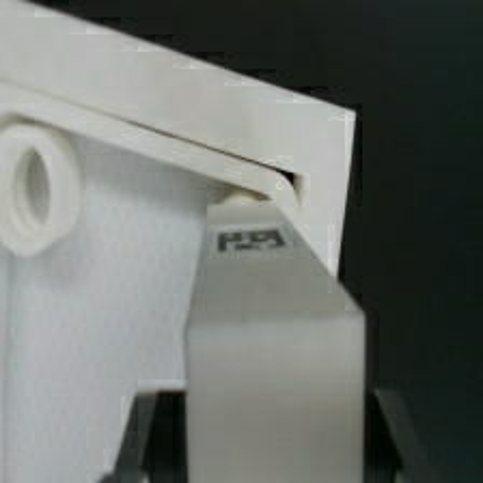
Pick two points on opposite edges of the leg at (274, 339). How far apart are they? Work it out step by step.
True size ≈ 3.4 cm
Opposite edges: (186, 339), (363, 339)
Size in the image = 363 - 186 = 177 px
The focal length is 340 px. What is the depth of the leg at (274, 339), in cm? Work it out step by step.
Depth = focal length * true size / size in the image = 340 * 3.4 / 177 = 6.5 cm
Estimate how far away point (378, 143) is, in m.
0.188
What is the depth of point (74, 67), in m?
0.154
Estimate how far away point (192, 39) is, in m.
0.181
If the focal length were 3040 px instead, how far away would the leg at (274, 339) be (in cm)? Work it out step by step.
Depth = focal length * true size / size in the image = 3040 * 3.4 / 177 = 58.4 cm
